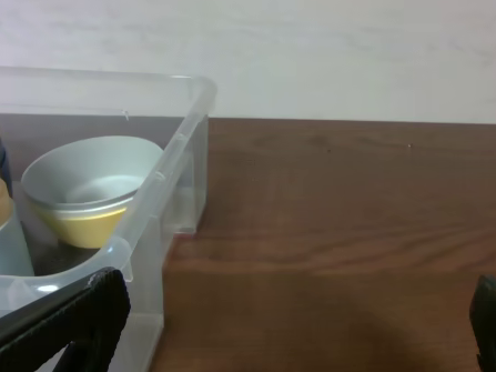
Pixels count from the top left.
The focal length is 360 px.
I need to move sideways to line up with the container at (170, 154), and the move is 3 in to the left.
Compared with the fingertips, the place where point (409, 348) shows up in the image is lower.
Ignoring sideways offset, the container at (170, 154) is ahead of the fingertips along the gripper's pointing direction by 5 in.
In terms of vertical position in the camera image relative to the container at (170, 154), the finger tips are further down.
